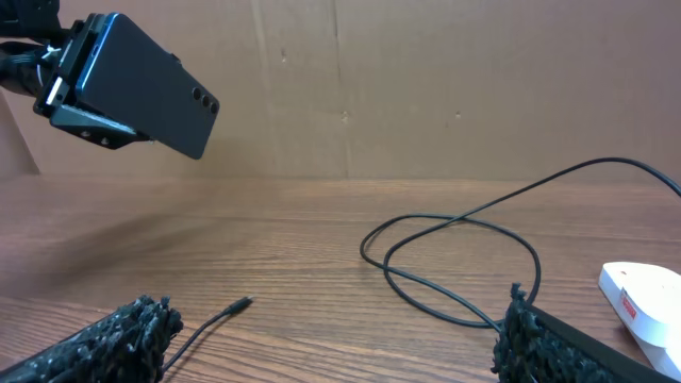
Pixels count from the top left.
<question>Panning a tight window horizontally from the power strip toward the phone: is that a pan to the left or right?</question>
<answer>left</answer>
<question>Measuring how far the phone is from the power strip, with the tape's end hooked on the power strip, which way does the tape run across the photo: right or left?</question>
<answer>left</answer>
